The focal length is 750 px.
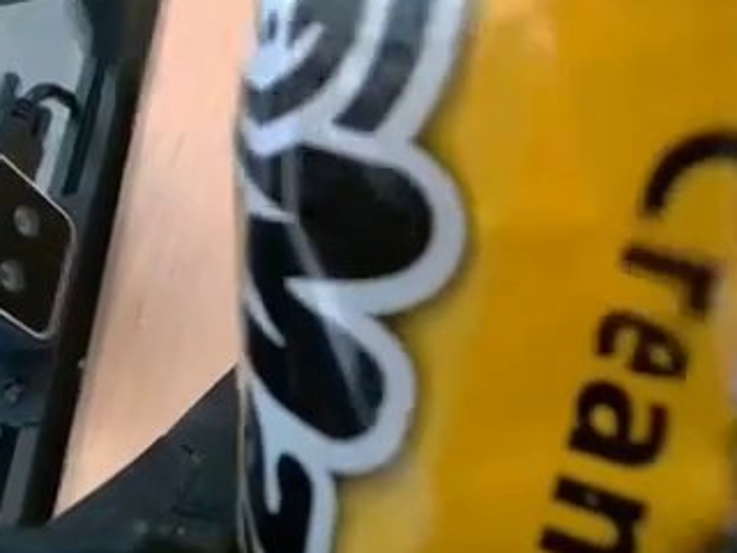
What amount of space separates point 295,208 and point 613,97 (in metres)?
0.022

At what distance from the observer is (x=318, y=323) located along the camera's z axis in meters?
0.055

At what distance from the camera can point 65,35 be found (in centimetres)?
151.8

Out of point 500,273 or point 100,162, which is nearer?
point 500,273

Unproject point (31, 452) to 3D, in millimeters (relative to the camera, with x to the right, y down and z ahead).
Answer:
(-97, 50, 206)

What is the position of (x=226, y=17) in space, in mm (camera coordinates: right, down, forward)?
(-57, -104, 292)

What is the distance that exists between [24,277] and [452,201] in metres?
0.183

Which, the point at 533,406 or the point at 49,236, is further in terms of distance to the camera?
the point at 49,236

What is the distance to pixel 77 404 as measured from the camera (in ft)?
0.721

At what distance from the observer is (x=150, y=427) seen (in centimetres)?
21.0

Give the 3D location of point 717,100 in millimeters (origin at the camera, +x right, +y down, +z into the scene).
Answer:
(22, -11, 49)

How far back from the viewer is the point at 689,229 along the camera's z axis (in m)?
0.051

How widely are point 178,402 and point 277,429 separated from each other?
163mm

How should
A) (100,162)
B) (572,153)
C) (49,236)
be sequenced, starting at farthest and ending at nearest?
1. (100,162)
2. (49,236)
3. (572,153)

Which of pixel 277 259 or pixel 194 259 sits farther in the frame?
pixel 194 259

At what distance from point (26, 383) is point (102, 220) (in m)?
0.063

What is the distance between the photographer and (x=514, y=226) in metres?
0.050

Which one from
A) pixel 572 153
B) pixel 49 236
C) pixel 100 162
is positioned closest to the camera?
pixel 572 153

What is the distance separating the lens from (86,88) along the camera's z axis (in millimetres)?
280

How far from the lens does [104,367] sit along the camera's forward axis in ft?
0.730

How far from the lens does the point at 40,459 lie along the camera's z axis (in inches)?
8.14

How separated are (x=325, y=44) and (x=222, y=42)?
9.90 inches

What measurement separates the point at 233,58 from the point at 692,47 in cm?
25.2
